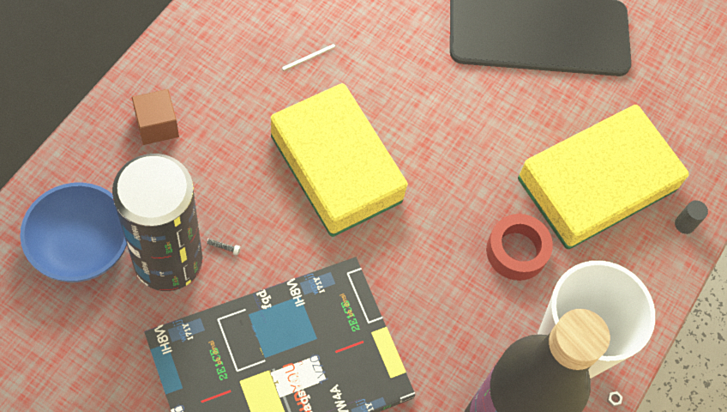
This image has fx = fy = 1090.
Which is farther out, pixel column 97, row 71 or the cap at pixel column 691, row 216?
Pixel column 97, row 71
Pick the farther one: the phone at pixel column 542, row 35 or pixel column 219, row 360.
The phone at pixel column 542, row 35
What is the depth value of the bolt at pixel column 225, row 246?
84.4 cm
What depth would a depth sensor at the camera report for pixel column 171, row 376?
79.3 cm
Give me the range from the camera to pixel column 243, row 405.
78.9 cm
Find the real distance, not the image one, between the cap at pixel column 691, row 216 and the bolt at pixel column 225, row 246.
36.8 cm
